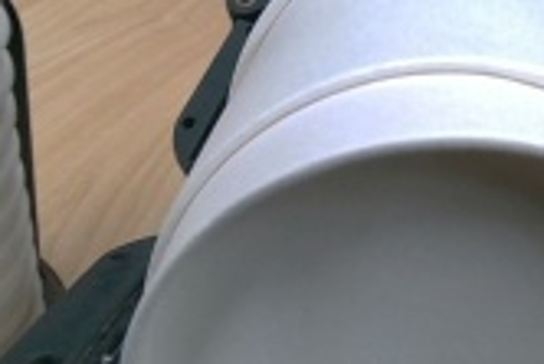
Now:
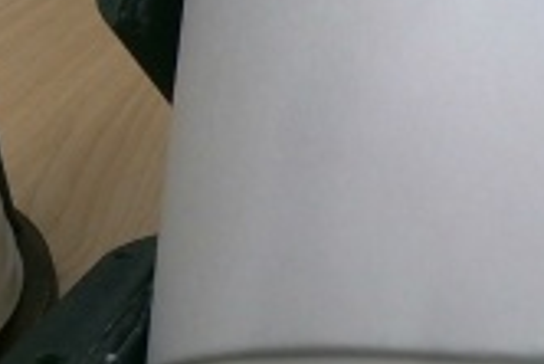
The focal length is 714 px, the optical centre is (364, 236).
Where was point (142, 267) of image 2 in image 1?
on the gripper
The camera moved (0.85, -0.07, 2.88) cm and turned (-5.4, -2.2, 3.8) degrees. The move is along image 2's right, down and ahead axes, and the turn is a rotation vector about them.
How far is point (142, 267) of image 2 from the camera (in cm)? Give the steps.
In image 1: it moves with the camera, so can't triangulate
Depth ~ 8.8 cm
